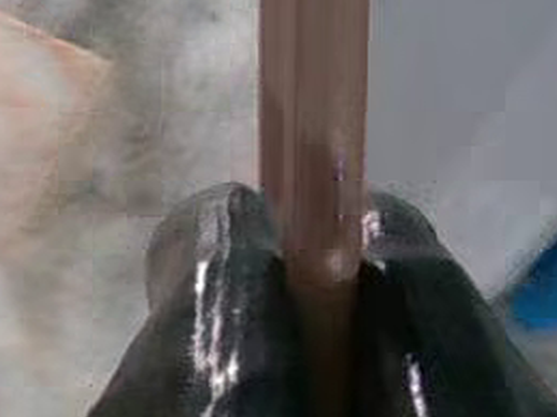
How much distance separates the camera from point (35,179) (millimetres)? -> The camera is 772 millimetres from point (35,179).
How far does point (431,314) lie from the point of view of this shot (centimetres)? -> The camera is 7.0 centimetres from point (431,314).
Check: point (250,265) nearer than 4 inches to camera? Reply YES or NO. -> YES.
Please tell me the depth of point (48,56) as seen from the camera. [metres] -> It's 0.815 metres away.
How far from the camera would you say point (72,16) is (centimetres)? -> 83.4 centimetres from the camera.
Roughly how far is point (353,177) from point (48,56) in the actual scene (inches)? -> Roughly 30.9 inches in a straight line.
